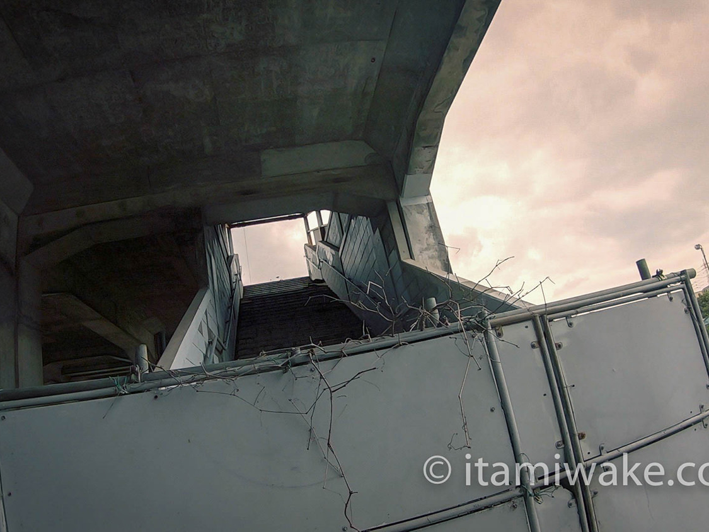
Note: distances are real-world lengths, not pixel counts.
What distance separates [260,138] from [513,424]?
21.2ft

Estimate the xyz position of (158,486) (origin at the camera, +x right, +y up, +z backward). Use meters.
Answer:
(-1.14, -1.27, -2.92)

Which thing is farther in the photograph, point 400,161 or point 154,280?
point 154,280

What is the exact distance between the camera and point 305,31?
20.7 ft

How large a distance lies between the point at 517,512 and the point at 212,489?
1900 mm

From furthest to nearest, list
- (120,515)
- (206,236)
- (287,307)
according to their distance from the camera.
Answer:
(287,307) > (206,236) > (120,515)

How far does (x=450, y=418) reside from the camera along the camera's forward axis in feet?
10.9

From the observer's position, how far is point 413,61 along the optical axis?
698 centimetres

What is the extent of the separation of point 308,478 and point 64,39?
561cm

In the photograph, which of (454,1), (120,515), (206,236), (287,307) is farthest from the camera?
(287,307)

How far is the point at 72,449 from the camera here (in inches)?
113

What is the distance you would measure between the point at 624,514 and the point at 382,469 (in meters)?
1.71

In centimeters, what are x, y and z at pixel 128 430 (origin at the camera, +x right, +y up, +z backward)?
(-133, -96, -295)

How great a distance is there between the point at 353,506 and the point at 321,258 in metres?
16.3

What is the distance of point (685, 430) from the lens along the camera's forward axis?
3.78m

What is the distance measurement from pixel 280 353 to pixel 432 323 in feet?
3.54

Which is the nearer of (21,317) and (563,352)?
(563,352)

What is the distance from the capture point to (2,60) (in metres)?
5.83

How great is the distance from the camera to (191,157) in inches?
337

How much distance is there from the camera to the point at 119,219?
8699 millimetres

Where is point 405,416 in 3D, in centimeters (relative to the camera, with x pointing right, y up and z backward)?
(32, -96, -327)

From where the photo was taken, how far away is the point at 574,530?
334 centimetres

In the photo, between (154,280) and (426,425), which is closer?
(426,425)
